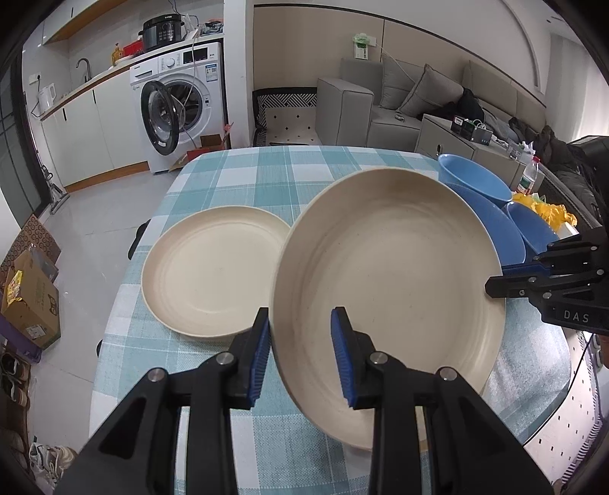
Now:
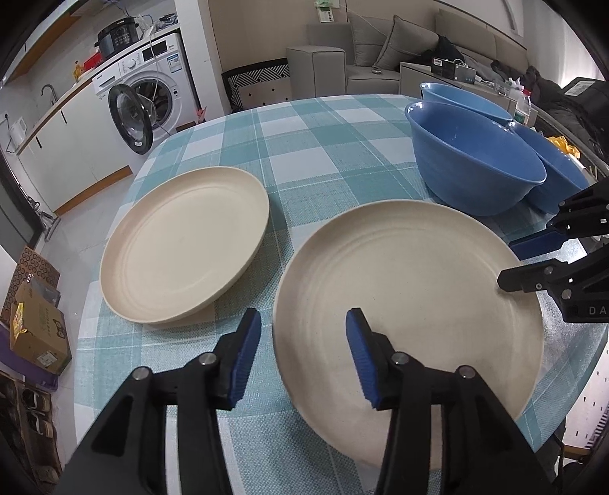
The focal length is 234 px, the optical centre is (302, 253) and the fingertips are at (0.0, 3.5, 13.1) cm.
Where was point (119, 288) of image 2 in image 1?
[159, 298]
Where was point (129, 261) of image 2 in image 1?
[168, 274]
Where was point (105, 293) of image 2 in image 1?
[147, 300]
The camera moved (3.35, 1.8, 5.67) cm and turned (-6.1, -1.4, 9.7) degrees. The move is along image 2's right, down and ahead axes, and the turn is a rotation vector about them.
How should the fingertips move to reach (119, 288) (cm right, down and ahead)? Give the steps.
In image 1: (159, 298)
Lens distortion: too large to triangulate
Depth ≈ 17.6 cm
Right of the camera ≈ -18.1 cm
Down from the camera ≈ 3.5 cm
From the fingertips = (right, down, depth) - fingertips = (-18.1, 3.5, 17.6) - (0.0, 3.5, 13.1) = (-18.1, 0.0, 4.5) cm
Between the fingers? no
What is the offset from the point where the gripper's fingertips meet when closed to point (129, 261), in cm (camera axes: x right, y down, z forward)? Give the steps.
In image 1: (168, 274)
Lens distortion: too large to triangulate
Depth ≈ 20.3 cm
Right of the camera ≈ -18.8 cm
Down from the camera ≈ 0.8 cm
From the fingertips = (right, down, depth) - fingertips = (-18.8, 0.8, 20.3) - (0.0, 3.5, 13.1) = (-18.8, -2.7, 7.2) cm
Between the fingers? no
